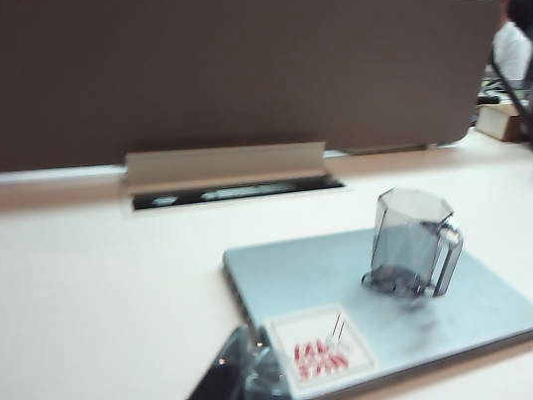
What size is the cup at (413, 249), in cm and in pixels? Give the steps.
True size ~ 12.5 cm
Edges: (404, 297), (425, 192)
Size in pixels = sqrt((425 - 404)**2 + (297 - 192)**2) = 107 px
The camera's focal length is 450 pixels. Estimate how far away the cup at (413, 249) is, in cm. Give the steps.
Depth = focal length * true size / size in pixels = 450 * 12.5 / 107 = 52.6 cm
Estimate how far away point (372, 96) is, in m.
0.92
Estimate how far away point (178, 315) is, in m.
0.48
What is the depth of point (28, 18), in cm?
61.5
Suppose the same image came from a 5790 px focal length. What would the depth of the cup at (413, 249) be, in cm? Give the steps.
Depth = focal length * true size / size in pixels = 5790 * 12.5 / 107 = 676.4 cm
